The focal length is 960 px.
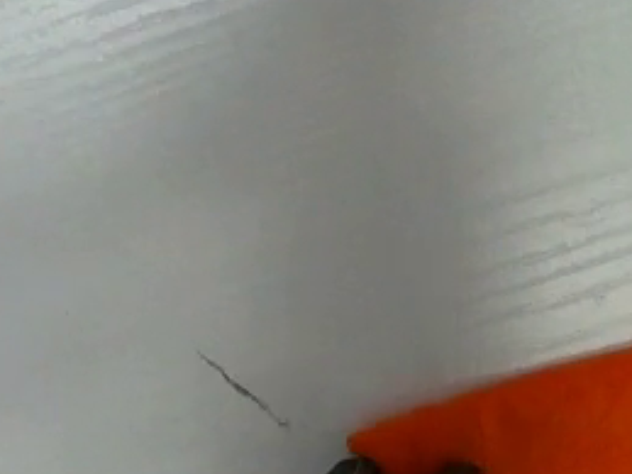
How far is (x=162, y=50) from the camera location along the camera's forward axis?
0.127 meters

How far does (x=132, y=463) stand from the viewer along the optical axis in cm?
14.7

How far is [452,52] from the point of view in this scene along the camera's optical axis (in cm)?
12.5

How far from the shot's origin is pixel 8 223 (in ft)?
0.445

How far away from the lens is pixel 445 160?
129 mm

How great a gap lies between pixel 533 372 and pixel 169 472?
5.8cm

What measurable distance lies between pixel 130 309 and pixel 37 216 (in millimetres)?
17

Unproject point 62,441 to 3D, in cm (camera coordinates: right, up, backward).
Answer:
(-3.8, -3.1, -14.7)

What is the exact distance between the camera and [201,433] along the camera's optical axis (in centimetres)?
14.5

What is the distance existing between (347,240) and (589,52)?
41 millimetres

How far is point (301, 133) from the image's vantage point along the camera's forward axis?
12.9 centimetres

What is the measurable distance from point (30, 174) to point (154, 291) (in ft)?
0.072

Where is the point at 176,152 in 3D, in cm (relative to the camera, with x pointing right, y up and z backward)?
(-1.8, 1.1, -13.1)

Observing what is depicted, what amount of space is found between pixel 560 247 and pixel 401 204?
23 millimetres

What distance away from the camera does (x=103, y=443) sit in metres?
0.146

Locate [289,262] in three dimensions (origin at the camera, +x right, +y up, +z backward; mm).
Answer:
(-3, -4, -135)

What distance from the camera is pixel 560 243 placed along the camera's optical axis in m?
0.132

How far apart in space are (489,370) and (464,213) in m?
0.025
